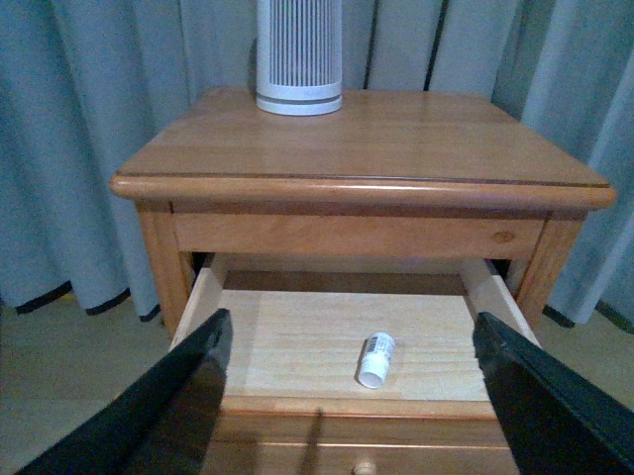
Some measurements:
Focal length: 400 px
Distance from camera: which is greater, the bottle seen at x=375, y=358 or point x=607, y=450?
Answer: Comparing how far the bottle seen at x=375, y=358 and point x=607, y=450 are from the camera, the farther is the bottle seen at x=375, y=358.
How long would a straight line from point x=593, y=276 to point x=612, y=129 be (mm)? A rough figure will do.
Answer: The distance from point x=593, y=276 to point x=612, y=129 is 328 mm.
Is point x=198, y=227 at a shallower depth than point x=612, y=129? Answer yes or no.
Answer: Yes
